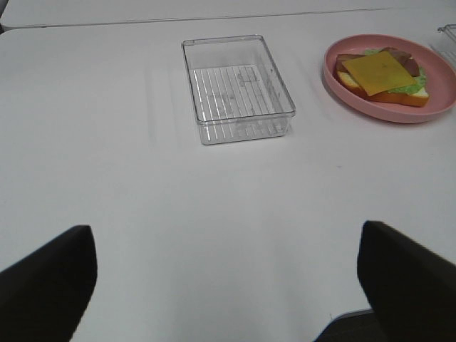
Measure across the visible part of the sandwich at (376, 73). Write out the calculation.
Physical size: about 13.7 cm
Edge pixels: (335, 68), (425, 79)
Apparent size = sqrt((425 - 335)^2 + (79 - 68)^2) = 91 px
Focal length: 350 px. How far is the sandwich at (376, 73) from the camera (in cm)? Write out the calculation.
Distance = focal length * physical size / apparent size = 350 * 13.7 / 91 = 52.7 cm
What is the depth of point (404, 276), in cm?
9.5
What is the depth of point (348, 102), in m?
0.54
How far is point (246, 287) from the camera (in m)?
0.36
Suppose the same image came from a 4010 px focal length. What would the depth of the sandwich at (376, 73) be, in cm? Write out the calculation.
Distance = focal length * physical size / apparent size = 4010 * 13.7 / 91 = 603.7 cm
